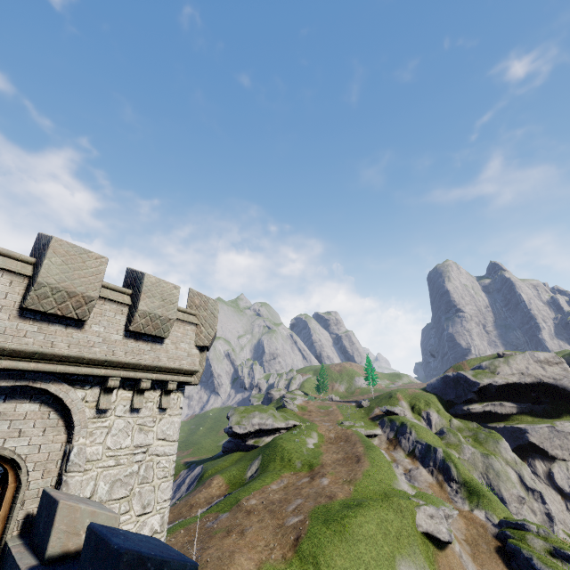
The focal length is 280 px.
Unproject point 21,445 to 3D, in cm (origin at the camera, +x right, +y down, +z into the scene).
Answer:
(-621, 379, 672)

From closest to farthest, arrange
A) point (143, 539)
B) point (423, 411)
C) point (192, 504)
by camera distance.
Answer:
point (143, 539) < point (192, 504) < point (423, 411)

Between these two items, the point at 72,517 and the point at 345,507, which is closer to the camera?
the point at 72,517

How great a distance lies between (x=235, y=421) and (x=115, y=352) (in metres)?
50.4

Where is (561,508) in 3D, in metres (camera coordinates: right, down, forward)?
(43.57, 35.29, 44.91)

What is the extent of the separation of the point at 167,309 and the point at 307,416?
187ft

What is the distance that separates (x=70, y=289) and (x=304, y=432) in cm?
4803

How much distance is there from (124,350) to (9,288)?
10.1ft

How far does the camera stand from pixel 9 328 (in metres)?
6.33

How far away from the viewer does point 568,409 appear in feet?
183

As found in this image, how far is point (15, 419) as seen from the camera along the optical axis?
673 centimetres

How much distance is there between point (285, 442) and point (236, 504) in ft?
43.8

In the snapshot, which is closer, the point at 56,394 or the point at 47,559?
the point at 47,559

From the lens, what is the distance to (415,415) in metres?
58.7

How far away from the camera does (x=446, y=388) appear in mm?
64125

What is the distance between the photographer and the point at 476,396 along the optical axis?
189ft

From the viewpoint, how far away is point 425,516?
26516 mm

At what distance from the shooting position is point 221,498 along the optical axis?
36281mm

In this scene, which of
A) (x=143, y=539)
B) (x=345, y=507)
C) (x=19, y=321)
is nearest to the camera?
(x=143, y=539)

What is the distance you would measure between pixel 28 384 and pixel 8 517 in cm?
281

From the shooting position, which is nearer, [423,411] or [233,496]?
[233,496]

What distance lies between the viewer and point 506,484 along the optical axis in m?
41.9

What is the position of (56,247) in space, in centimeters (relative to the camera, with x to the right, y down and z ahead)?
(-558, -92, 696)
